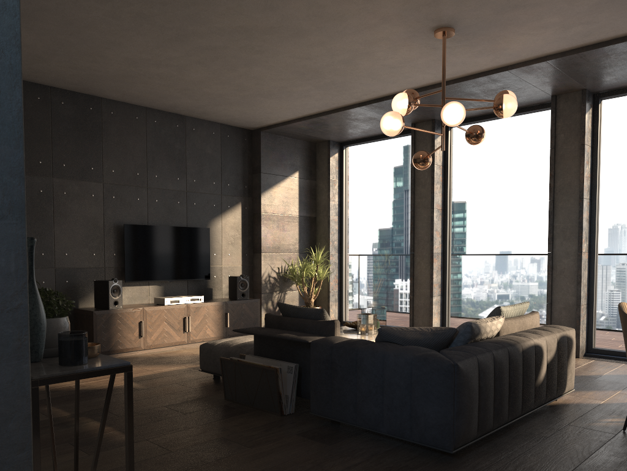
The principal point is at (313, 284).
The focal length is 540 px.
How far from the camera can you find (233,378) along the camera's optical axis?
4236 millimetres

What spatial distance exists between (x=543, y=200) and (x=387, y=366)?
4414 millimetres

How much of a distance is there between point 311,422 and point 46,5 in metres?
3.70

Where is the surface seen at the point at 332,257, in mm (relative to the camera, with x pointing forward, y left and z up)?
(8764, -303, 451)

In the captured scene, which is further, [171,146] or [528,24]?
[171,146]

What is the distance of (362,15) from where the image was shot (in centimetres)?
428

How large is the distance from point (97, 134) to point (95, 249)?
1372mm

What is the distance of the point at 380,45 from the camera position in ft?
16.1

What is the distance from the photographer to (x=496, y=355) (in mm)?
3330

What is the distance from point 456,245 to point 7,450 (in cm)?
679

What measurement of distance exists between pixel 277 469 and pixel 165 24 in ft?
11.9

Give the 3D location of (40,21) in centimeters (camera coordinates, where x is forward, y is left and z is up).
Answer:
(439, 222, 214)

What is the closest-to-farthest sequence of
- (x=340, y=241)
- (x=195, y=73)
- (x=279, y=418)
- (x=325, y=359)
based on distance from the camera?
(x=325, y=359) → (x=279, y=418) → (x=195, y=73) → (x=340, y=241)

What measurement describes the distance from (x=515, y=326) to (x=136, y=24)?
12.8 feet

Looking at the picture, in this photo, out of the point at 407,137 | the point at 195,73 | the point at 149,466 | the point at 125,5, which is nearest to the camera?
the point at 149,466

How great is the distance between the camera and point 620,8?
164 inches

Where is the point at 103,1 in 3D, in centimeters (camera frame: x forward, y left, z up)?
(405, 157, 212)

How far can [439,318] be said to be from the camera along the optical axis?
757 cm

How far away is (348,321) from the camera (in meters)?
8.90

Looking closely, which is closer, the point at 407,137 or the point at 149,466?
the point at 149,466

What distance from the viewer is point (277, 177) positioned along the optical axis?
8297mm

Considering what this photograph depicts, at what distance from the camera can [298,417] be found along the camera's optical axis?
12.7 ft

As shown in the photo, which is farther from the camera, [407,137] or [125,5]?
[407,137]
